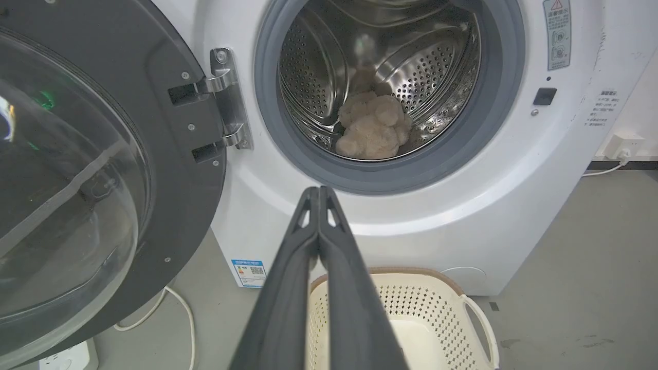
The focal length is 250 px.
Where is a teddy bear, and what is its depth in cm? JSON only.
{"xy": [376, 121], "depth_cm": 59.8}
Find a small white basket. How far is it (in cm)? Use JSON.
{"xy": [425, 301], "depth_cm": 51.0}
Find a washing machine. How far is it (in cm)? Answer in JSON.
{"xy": [172, 98], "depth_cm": 27.4}
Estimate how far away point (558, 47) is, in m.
0.272
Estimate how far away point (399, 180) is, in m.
0.405
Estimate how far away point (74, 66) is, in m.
0.209
